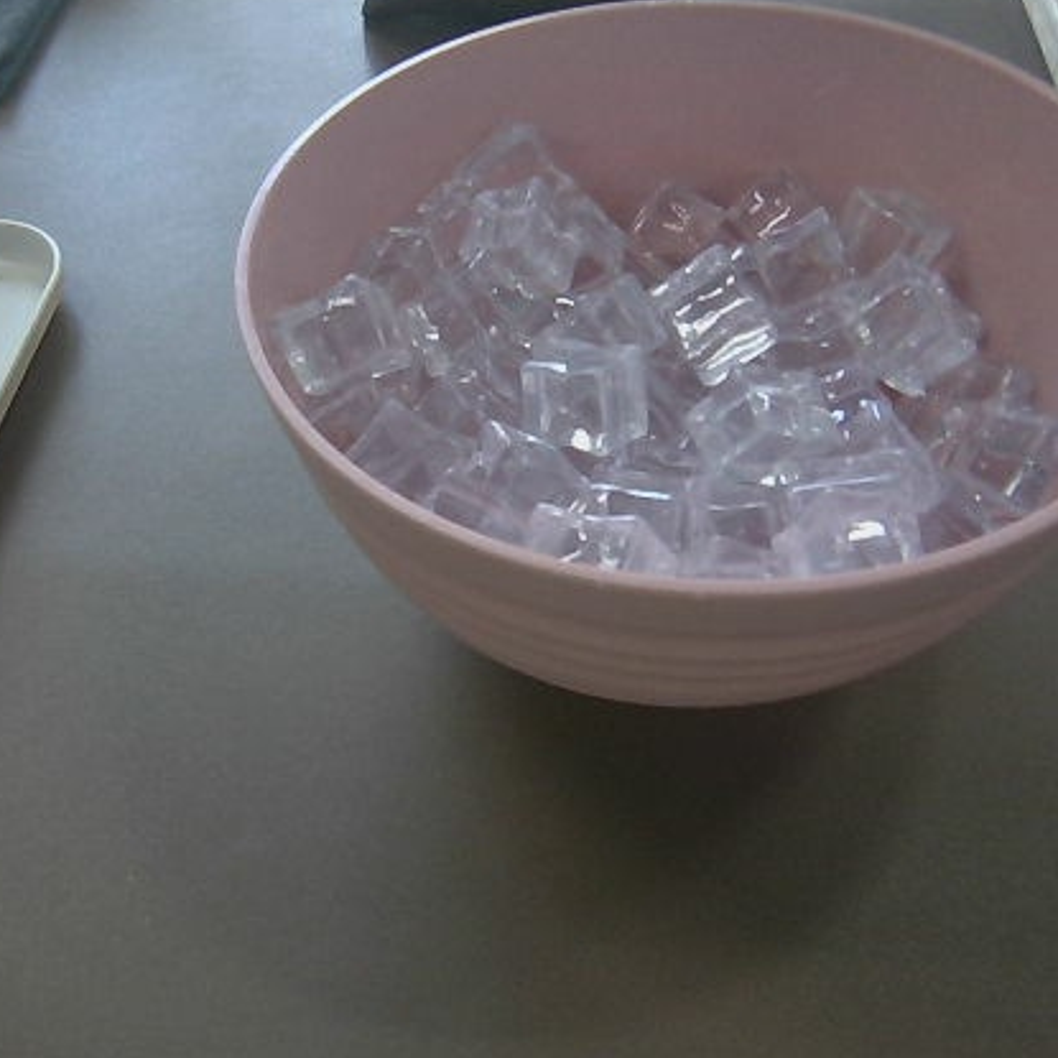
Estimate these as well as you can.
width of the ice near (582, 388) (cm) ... 3.0
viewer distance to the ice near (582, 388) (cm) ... 28.9
